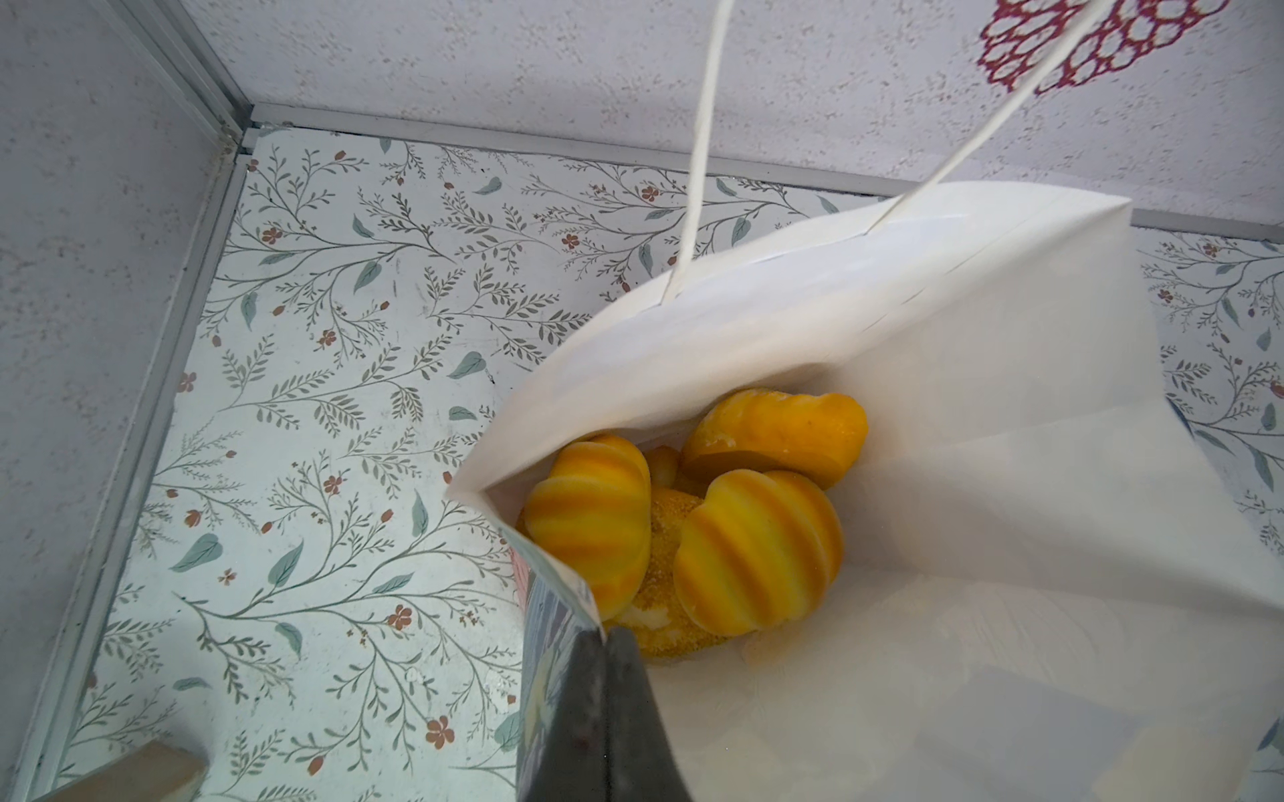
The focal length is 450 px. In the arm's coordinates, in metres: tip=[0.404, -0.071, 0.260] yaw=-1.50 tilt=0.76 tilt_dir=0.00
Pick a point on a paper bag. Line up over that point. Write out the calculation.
Paper bag: pixel (973, 417)
Spot straight below the gripper: (577, 574)
Gap right in the picture ≈ 0.143 m
Gap up in the picture ≈ 0.062 m
Picture right, in the arm's axes = (cos(yaw), sin(yaw)) = (cos(-1.50), sin(-1.50)) = (0.071, -0.997)
Picture up, in the arm's axes = (-sin(yaw), cos(yaw)) = (0.997, 0.071)
Move = gap right * picture right + gap up * picture up = 0.143 * (0.071, -0.997) + 0.062 * (0.997, 0.071) = (0.072, -0.138) m
Target = tip + move = (0.404, -0.071) + (0.072, -0.138) = (0.476, -0.209) m
Distance to move = sqrt(0.072^2 + (-0.138)^2) = 0.156 m
Lined up to begin with (within 0.02 m)? 0.156 >= 0.02, so no
